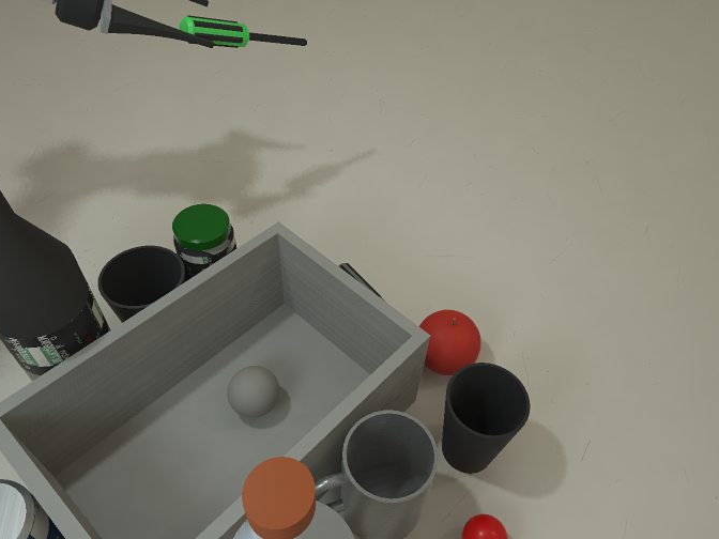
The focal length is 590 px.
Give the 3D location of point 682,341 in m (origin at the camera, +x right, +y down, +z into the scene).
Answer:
(0.378, 0.085, 0.669)

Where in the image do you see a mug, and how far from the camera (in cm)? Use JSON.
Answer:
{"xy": [384, 471], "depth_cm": 55.4}

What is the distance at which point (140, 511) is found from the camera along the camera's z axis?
0.525 meters

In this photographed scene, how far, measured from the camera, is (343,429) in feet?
1.568

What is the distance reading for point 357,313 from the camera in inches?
22.28

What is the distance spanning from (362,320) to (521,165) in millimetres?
438

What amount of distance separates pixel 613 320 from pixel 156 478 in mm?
525

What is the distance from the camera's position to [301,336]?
25.65 inches

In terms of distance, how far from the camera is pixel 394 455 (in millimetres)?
540

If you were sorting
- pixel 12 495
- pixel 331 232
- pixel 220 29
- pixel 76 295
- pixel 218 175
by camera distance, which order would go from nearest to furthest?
1. pixel 12 495
2. pixel 76 295
3. pixel 220 29
4. pixel 331 232
5. pixel 218 175

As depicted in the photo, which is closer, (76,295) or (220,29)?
(76,295)

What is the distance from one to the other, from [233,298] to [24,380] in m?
0.228

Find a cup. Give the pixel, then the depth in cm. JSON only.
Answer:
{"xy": [484, 412], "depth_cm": 56.5}

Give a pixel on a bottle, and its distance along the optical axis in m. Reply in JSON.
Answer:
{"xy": [15, 265], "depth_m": 0.427}

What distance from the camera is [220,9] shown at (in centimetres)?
113.9

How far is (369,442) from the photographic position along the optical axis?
0.516 m

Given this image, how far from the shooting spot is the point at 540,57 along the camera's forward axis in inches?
42.55

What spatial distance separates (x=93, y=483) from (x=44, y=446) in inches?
2.33

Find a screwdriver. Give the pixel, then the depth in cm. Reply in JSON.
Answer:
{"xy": [230, 32], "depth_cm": 57.0}

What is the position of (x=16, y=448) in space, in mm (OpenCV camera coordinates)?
(-250, 131, 439)

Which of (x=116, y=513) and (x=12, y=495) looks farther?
(x=116, y=513)
